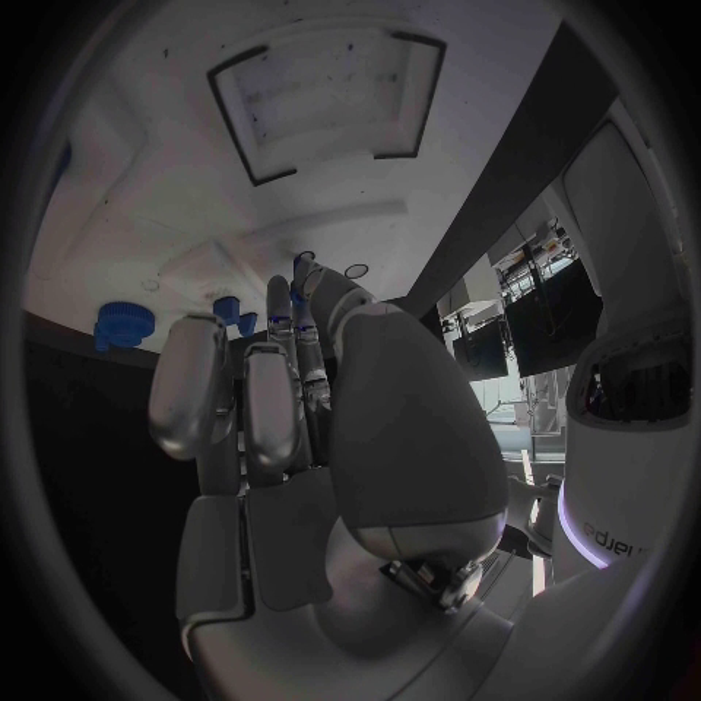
Between the spot at pixel (232, 320) and the spot at pixel (359, 211), the one lying at greater depth is the spot at pixel (232, 320).
Comparing how far the spot at pixel (230, 173) and the spot at pixel (284, 276) are from the camera, the farther is the spot at pixel (284, 276).
The range from the camera to the spot at pixel (183, 291) is 4.7 inches.
